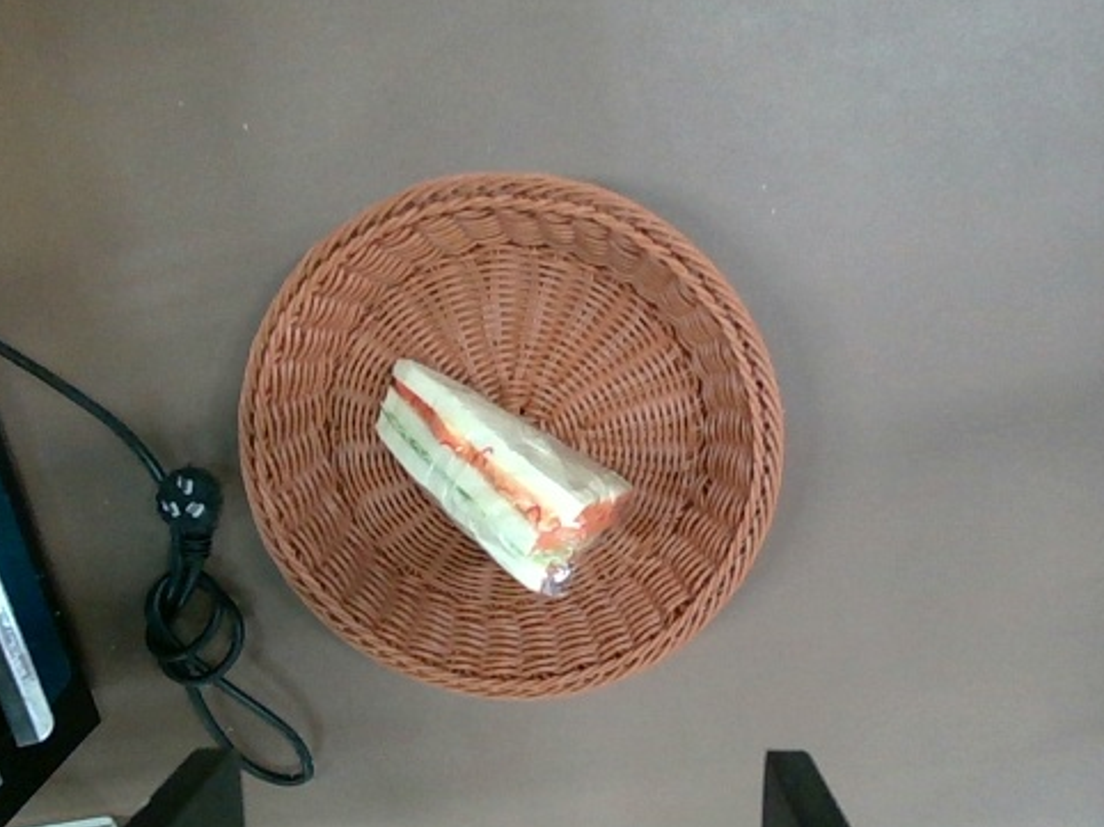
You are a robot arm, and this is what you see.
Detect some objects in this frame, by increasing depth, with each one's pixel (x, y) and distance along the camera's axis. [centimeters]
wrapped sandwich: [525, 498]; 42.1 cm
brown wicker basket: [571, 305]; 49.7 cm

